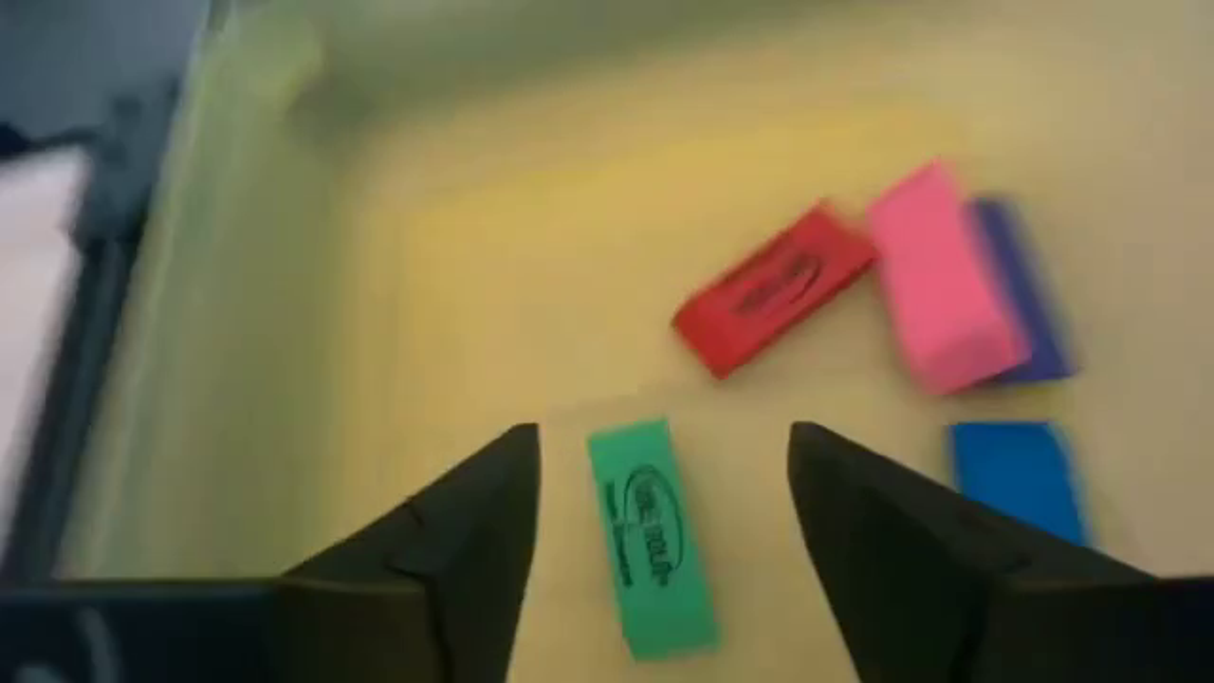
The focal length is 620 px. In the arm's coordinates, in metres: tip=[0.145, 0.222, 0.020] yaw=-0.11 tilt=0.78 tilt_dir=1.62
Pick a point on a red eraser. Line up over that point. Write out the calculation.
Red eraser: pixel (776, 291)
Spot straight below the gripper: (678, 486)
Offset right in the image ≈ 0.026 m
Offset up in the image ≈ 0.046 m
Image right, in the arm's axes = (cos(yaw), sin(yaw)) = (cos(-0.11), sin(-0.11)) = (0.994, -0.110)
Image up, in the arm's axes = (-sin(yaw), cos(yaw)) = (0.110, 0.994)
Move = offset right × image right + offset up × image up = 0.026 × (0.994, -0.110) + 0.046 × (0.110, 0.994) = (0.031, 0.043) m
Goal = tip + move = (0.145, 0.222) + (0.031, 0.043) = (0.176, 0.265) m
Length of the move = √(0.031² + 0.043²) = 0.053 m
Lined up before moving (within 0.02 m)? 0.053 ≥ 0.02, so no
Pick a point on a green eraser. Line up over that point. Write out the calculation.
Green eraser: pixel (651, 537)
Spot straight below the gripper: (678, 486)
Offset right in the image ≈ -0.006 m
Offset up in the image ≈ -0.011 m
Image right, in the arm's axes = (cos(yaw), sin(yaw)) = (cos(-0.11), sin(-0.11)) = (0.994, -0.110)
Image up, in the arm's axes = (-sin(yaw), cos(yaw)) = (0.110, 0.994)
Move = offset right × image right + offset up × image up = -0.006 × (0.994, -0.110) + (-0.011) × (0.110, 0.994) = (-0.007, -0.010) m
Goal = tip + move = (0.145, 0.222) + (-0.007, -0.010) = (0.138, 0.212) m
Length of the move = √((-0.007)² + (-0.010)²) = 0.012 m
Lined up before moving (within 0.02 m)? 0.012 < 0.02, so yes
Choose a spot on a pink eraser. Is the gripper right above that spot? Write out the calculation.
Pink eraser: pixel (934, 279)
Spot straight below the gripper: (678, 486)
Offset right in the image ≈ 0.060 m
Offset up in the image ≈ 0.043 m
Image right, in the arm's axes = (cos(yaw), sin(yaw)) = (cos(-0.11), sin(-0.11)) = (0.994, -0.110)
Image up, in the arm's axes = (-sin(yaw), cos(yaw)) = (0.110, 0.994)
Move = offset right × image right + offset up × image up = 0.060 × (0.994, -0.110) + 0.043 × (0.110, 0.994) = (0.064, 0.036) m
Goal = tip + move = (0.145, 0.222) + (0.064, 0.036) = (0.209, 0.258) m
Length of the move = √(0.064² + 0.036²) = 0.073 m
Lined up (within 0.02 m)? 0.073 ≥ 0.02, so no
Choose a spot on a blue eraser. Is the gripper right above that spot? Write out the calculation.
Blue eraser: pixel (1017, 480)
Spot straight below the gripper: (678, 486)
Offset right in the image ≈ 0.070 m
Offset up in the image ≈ -0.001 m
Image right, in the arm's axes = (cos(yaw), sin(yaw)) = (cos(-0.11), sin(-0.11)) = (0.994, -0.110)
Image up, in the arm's axes = (-sin(yaw), cos(yaw)) = (0.110, 0.994)
Move = offset right × image right + offset up × image up = 0.070 × (0.994, -0.110) + (-0.001) × (0.110, 0.994) = (0.069, -0.009) m
Goal = tip + move = (0.145, 0.222) + (0.069, -0.009) = (0.214, 0.213) m
Length of the move = √(0.069² + (-0.009)²) = 0.070 m
Lined up (within 0.02 m)? 0.070 ≥ 0.02, so no
